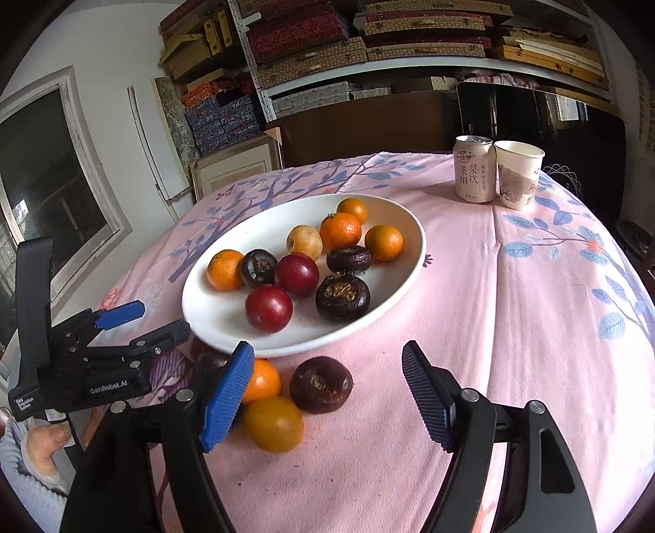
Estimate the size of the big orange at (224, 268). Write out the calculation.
Real size ≈ 4.4 cm
Edge pixels: (224, 291), (225, 249)
Apparent size = √((225 − 224)² + (291 − 249)²) = 42 px
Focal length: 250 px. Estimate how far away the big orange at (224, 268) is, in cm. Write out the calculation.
Distance = focal length × real size / apparent size = 250 × 4.4 / 42 = 26.2 cm
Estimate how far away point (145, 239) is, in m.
1.14
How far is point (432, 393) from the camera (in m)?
0.08
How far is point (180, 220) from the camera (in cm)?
53.2
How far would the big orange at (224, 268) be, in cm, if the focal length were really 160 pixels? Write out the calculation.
Distance = focal length × real size / apparent size = 160 × 4.4 / 42 = 16.8 cm
